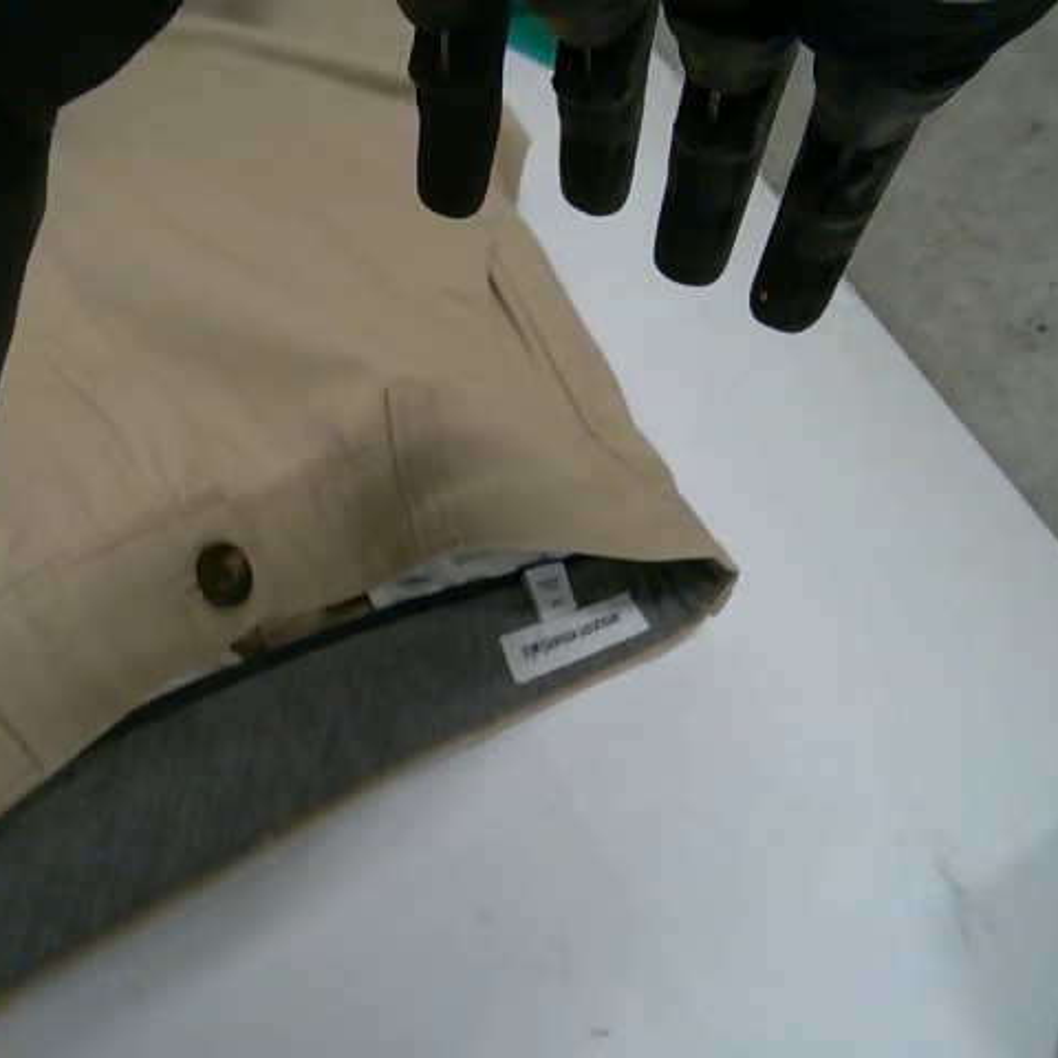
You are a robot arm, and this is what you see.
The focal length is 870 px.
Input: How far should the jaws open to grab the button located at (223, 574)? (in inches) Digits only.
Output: 0.6
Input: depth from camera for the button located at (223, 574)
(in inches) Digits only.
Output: 9.4
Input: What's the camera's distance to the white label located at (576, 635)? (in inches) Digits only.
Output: 12.4
